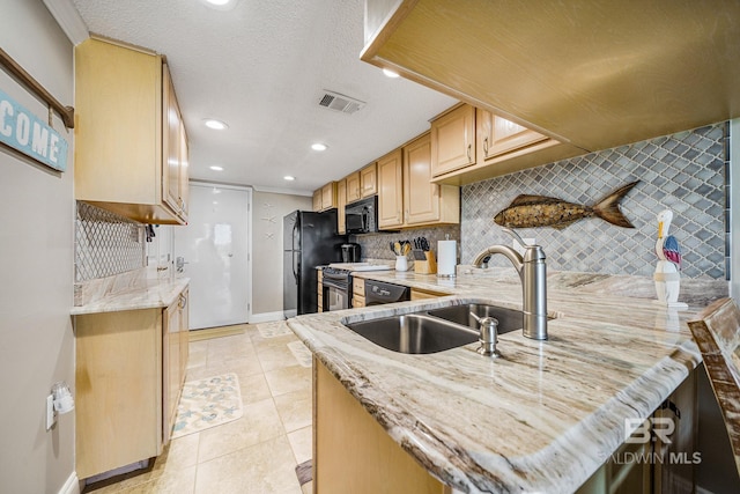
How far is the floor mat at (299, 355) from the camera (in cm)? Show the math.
Edges: (293, 341), (310, 367)
True size ~ 34.3 cm
Size in pixels = sqrt((310 - 293)**2 + (367 - 341)**2) = 31 px
Focal length ~ 270 px
Depth = focal length * true size / size in pixels = 270 * 34.3 / 31 = 298.7 cm
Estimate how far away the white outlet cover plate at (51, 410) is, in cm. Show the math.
Edges: (51, 393), (50, 430)
True size ~ 14.7 cm
Size in pixels = sqrt((51 - 50)**2 + (430 - 393)**2) = 37 px
Depth = focal length * true size / size in pixels = 270 * 14.7 / 37 = 107.3 cm
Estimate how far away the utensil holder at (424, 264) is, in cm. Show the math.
Edges: (425, 251), (425, 274)
True size ~ 22.5 cm
Size in pixels = 274 - 251 = 23 px
Depth = focal length * true size / size in pixels = 270 * 22.5 / 23 = 264.1 cm
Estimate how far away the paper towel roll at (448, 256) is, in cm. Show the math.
Edges: (447, 239), (447, 277)
True size ~ 31.1 cm
Size in pixels = 277 - 239 = 38 px
Depth = focal length * true size / size in pixels = 270 * 31.1 / 38 = 221.0 cm
